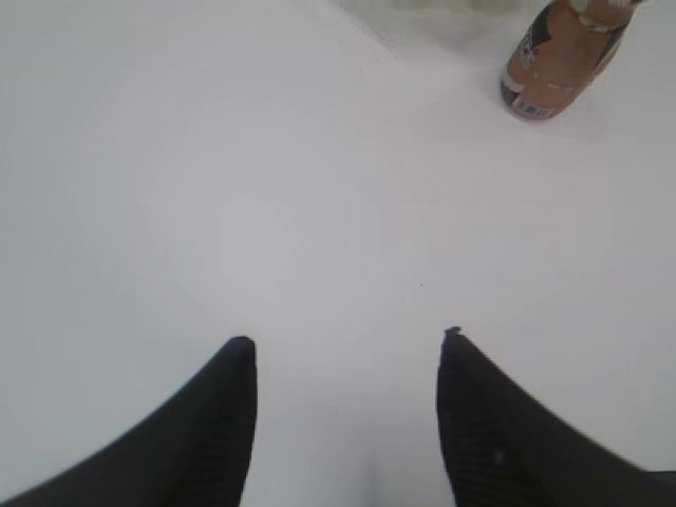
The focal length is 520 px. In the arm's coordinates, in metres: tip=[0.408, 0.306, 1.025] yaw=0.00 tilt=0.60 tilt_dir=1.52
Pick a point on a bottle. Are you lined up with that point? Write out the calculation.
Bottle: pixel (568, 47)
Going straight down, the gripper lands at: (328, 364)
Offset right in the image ≈ 0.143 m
Offset up in the image ≈ 0.193 m
Image right, in the arm's axes = (cos(yaw), sin(yaw)) = (cos(0.00), sin(0.00)) = (1.000, 0.000)
Image up, in the arm's axes = (-sin(yaw), cos(yaw)) = (0.000, 1.000)
Move = offset right × image right + offset up × image up = 0.143 × (1.000, 0.000) + 0.193 × (0.000, 1.000) = (0.143, 0.193) m
Goal = tip + move = (0.408, 0.306) + (0.143, 0.193) = (0.551, 0.499) m
Length of the move = √(0.143² + 0.193²) = 0.240 m
Lined up (within 0.02 m)? 0.240 ≥ 0.02, so no
